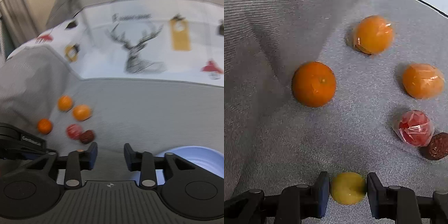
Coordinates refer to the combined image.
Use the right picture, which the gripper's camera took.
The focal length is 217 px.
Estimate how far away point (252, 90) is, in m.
0.122
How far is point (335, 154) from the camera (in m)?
0.180
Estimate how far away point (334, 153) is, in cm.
18.0
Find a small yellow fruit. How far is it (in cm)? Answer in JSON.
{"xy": [347, 188], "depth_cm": 14.3}
